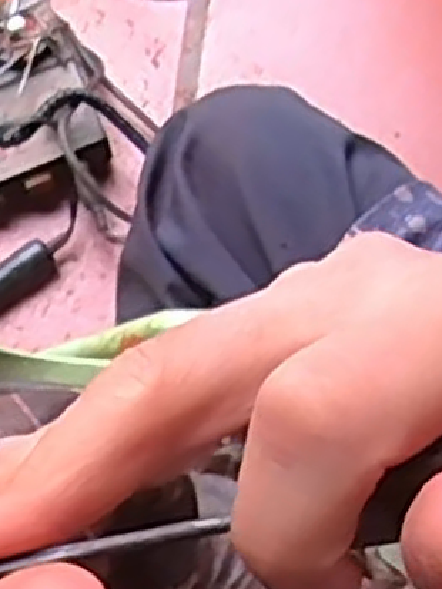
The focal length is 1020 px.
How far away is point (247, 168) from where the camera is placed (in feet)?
1.89

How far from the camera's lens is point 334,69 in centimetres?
86.4

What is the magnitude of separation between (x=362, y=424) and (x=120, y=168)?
741 mm

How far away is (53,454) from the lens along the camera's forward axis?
0.15 meters

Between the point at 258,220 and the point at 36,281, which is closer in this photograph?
the point at 258,220

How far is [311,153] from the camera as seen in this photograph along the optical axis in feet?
1.86

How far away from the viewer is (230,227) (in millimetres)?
578

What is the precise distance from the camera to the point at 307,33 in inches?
34.43

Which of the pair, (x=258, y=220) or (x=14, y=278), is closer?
(x=258, y=220)

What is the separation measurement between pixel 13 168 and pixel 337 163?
334mm

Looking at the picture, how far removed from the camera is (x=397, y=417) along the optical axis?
13.3 centimetres

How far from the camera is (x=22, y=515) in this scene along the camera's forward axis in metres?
0.14

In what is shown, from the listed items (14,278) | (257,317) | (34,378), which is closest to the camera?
(257,317)

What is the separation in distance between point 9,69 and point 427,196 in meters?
0.38

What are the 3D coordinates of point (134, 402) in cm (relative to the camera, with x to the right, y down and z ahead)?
(-1.3, 1.6, 15.1)

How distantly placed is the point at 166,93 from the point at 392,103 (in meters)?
0.19

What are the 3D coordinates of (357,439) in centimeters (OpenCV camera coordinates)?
(1.8, 1.9, 13.0)

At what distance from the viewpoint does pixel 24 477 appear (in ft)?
0.48

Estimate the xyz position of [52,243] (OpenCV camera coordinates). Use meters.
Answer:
(-0.137, -0.041, 0.835)

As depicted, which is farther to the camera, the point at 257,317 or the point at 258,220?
the point at 258,220

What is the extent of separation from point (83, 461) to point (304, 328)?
0.133 ft

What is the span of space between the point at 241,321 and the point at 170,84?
753mm

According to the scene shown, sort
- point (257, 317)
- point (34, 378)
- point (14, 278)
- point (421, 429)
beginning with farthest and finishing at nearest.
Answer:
1. point (14, 278)
2. point (34, 378)
3. point (257, 317)
4. point (421, 429)
